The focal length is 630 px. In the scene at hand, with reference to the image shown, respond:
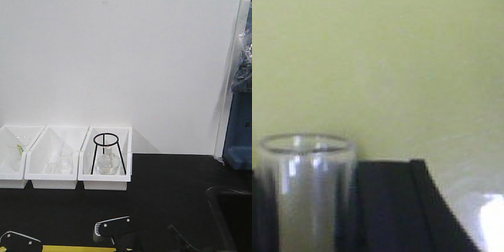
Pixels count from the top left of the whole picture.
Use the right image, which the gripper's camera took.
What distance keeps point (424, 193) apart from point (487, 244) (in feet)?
0.20

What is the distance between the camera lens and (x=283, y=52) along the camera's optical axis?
15.7 centimetres

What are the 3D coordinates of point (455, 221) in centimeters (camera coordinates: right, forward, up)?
(1.1, 9.4, -1.3)

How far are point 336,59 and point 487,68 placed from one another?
0.04 m

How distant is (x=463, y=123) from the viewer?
160 millimetres

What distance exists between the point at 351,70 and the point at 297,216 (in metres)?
0.05

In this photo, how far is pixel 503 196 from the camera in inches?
6.22

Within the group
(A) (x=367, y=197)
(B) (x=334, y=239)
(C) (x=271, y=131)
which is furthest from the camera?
(C) (x=271, y=131)

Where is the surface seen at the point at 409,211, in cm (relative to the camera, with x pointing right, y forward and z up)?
(0.4, 9.5, -1.2)

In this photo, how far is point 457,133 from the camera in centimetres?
15.9

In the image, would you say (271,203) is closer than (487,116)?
Yes

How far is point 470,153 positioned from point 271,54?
54mm

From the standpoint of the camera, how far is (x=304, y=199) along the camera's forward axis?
0.387 feet

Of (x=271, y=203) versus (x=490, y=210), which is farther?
(x=490, y=210)

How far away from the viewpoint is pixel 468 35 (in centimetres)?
16.3

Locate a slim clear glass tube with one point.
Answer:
(307, 157)

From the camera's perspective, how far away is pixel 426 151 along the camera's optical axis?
158 millimetres

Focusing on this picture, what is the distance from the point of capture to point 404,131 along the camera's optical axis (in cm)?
15.8
